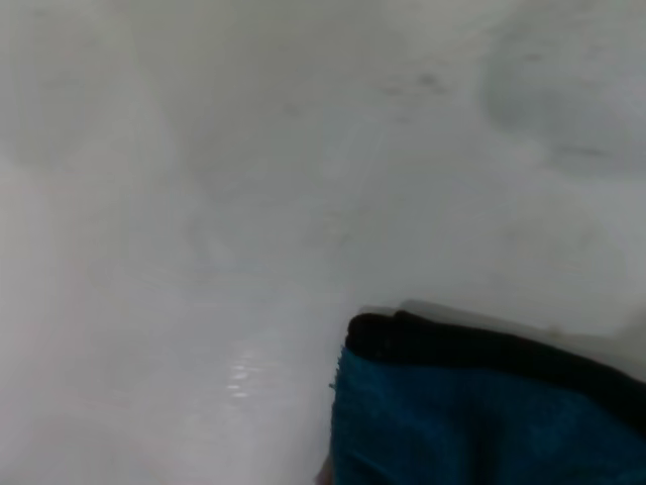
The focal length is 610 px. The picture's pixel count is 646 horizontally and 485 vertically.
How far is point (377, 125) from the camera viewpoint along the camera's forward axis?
0.677 ft

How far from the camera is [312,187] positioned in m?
0.21

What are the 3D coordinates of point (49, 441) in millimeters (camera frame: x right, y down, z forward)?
(-112, 79, 248)

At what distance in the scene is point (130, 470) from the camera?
9.54 inches

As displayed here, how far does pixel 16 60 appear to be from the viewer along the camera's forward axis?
229mm

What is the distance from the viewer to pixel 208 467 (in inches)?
9.26

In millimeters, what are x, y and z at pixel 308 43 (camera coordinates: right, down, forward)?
(-7, -68, 209)

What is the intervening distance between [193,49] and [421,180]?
0.09 meters

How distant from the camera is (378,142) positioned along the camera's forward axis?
0.21 meters

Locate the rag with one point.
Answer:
[483,414]

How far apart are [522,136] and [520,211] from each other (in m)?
0.02

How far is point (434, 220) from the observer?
0.672ft

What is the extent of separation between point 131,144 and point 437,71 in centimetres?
11.1

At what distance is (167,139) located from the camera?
22.0 cm

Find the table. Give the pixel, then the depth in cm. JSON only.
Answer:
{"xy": [202, 202], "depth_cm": 22.1}

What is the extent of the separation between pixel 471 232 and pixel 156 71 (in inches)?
4.86
